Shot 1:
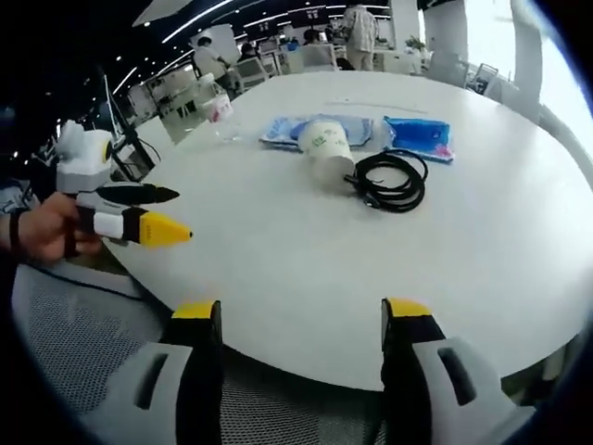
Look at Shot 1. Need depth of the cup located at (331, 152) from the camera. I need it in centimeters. Approximately 22.2 cm.
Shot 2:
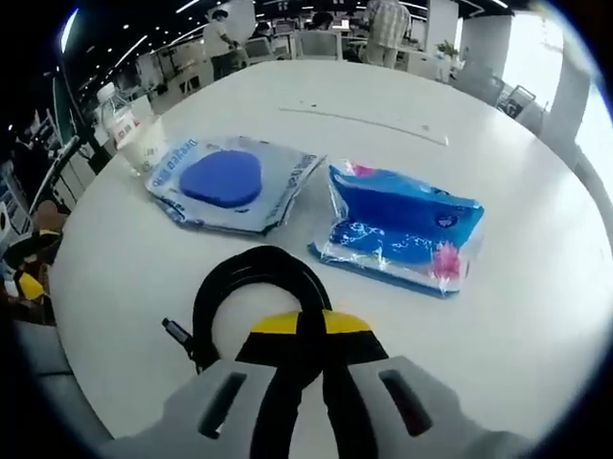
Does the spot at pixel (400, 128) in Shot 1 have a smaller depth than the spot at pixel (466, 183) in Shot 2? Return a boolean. False
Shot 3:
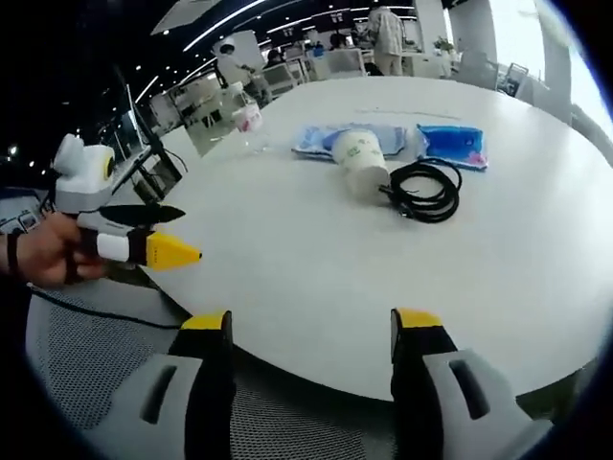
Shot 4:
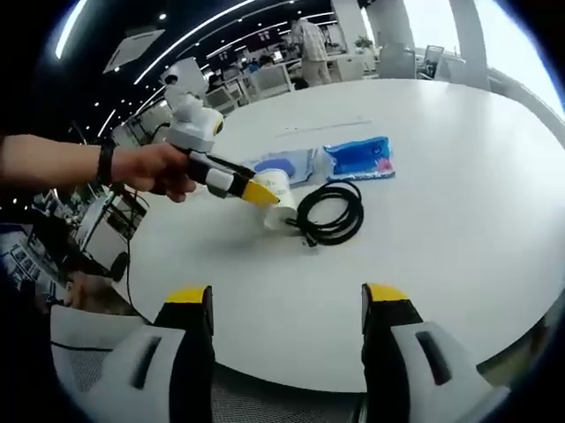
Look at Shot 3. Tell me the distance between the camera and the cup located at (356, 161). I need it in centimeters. Approximately 23.3 cm.
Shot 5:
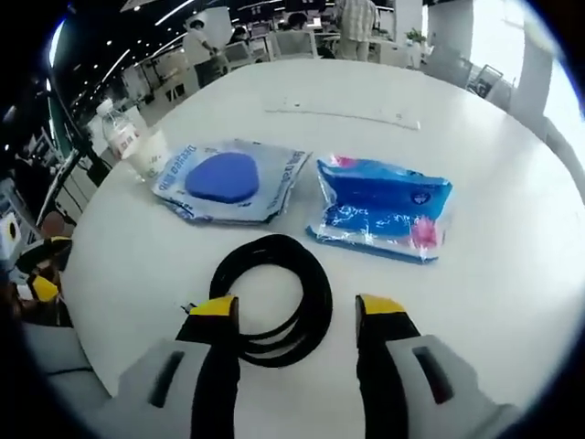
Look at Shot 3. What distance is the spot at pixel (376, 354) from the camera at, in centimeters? Approximately 13.9 cm.
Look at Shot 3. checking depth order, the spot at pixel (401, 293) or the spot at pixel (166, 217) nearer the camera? The spot at pixel (401, 293).
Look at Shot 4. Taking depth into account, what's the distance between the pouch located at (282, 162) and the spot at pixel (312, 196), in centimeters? Approximately 12.7 cm.
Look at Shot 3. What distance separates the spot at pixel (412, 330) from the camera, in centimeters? Approximately 7.8 cm.
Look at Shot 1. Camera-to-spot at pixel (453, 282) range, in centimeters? Approximately 14.5 cm.
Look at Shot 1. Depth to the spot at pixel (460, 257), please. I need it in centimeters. Approximately 15.8 cm.
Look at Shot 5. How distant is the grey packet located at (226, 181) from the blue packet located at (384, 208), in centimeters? Approximately 17.3 cm.
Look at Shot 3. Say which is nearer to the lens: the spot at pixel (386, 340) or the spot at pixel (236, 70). The spot at pixel (386, 340).
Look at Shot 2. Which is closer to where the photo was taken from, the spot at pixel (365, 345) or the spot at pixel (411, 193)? The spot at pixel (365, 345).
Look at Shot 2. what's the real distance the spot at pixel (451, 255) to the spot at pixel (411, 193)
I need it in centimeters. Approximately 6.2 cm.
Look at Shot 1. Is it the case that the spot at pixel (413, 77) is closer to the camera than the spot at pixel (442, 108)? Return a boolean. False
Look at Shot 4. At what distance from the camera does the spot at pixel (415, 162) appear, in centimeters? Approximately 28.8 cm.
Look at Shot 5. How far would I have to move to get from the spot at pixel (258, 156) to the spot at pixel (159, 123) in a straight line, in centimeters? Approximately 51.2 cm.
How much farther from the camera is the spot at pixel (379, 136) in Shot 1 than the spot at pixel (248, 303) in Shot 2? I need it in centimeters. 18.3 cm.
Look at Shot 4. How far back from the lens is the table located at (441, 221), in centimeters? Approximately 19.8 cm.
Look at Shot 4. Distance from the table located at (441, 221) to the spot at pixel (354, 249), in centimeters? Approximately 14.2 cm.
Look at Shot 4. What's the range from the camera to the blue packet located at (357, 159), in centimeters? Approximately 31.7 cm.
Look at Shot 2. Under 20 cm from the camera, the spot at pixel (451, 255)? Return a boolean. True
